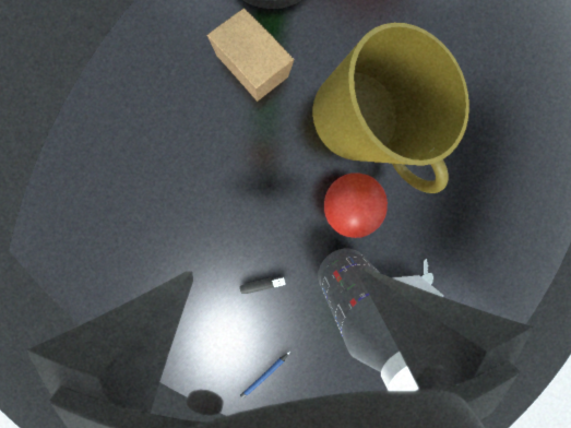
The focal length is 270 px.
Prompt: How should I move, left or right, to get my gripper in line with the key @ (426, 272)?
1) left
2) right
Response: 2

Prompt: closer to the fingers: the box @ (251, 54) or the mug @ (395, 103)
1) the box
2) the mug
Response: 1

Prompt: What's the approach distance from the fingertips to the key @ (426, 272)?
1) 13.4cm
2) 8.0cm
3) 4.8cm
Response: 1

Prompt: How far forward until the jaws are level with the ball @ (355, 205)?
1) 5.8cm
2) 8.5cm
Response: 2

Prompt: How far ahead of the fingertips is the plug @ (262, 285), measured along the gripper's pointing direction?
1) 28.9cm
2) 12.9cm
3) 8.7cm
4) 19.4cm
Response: 2

